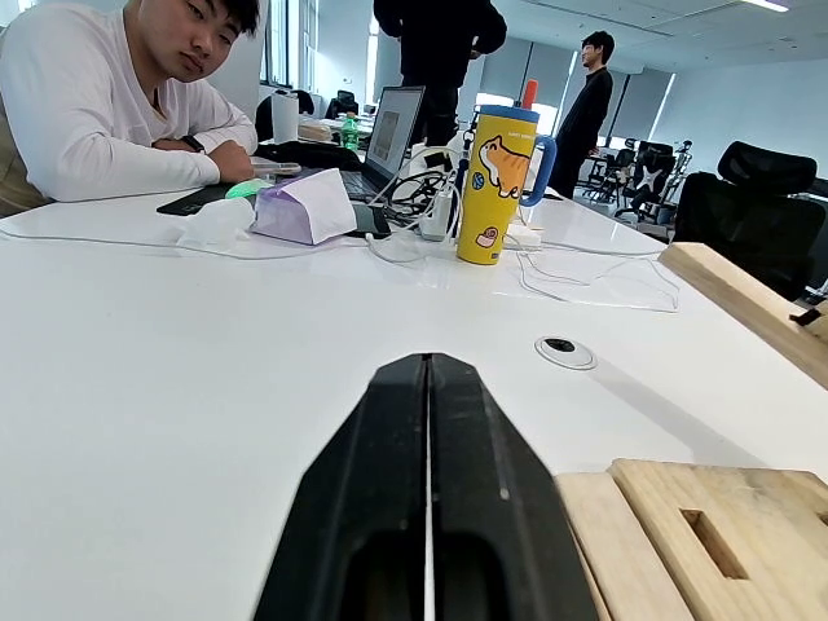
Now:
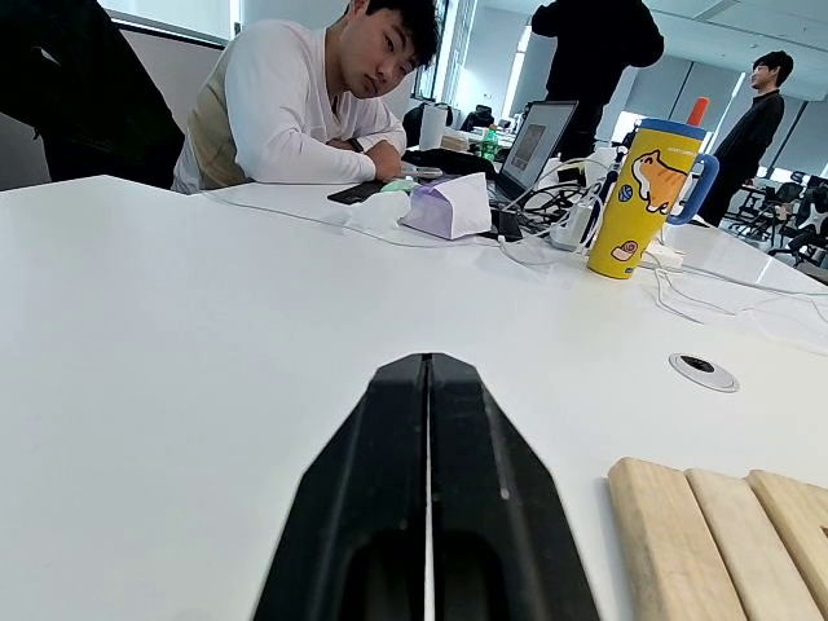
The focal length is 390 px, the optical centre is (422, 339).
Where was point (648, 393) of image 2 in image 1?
[518, 387]
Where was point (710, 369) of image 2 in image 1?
[571, 348]
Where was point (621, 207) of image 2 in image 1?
[477, 195]
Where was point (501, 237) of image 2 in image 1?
[369, 235]
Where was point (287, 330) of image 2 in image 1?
[83, 406]
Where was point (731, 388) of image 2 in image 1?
[590, 365]
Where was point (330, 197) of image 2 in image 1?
[161, 209]
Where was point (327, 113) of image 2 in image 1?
[146, 108]
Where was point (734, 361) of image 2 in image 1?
[591, 336]
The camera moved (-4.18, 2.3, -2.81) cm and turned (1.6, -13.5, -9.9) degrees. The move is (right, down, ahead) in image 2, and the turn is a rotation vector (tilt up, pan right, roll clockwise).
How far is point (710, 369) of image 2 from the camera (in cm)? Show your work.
In image 1: (571, 348)
Lens distortion: small
Without the rotation = (571, 348) rotated by (-1.6, 13.5, 9.9) degrees = (684, 398)
Parallax in y = 398 - 369 = 29 px
Pixels from centre = 398 - 339 = 59 px
Depth = (focal length · move down - pixels from centre · move ahead) / parallax = (390 · 2.3 - 59 · (-2.81)) / 29 = (897 - (-165.79)) / 29 = 1062.79 / 29 = 36.6 cm
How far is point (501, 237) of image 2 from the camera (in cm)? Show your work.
In image 1: (369, 235)
Lens distortion: small
Without the rotation = (369, 235) rotated by (-1.6, 13.5, 9.9) degrees = (479, 247)
Parallax in x = 479 - 501 = -22 px
Pixels from centre = 479 - 422 = 57 px
Depth = (focal length · move right - pixels from centre · move ahead) / parallax = (390 · (-4.18) - 57 · (-2.81)) / (-22) = (-1630.2 - (-160.17)) / (-22) = -1470.03 / (-22) = 66.8 cm
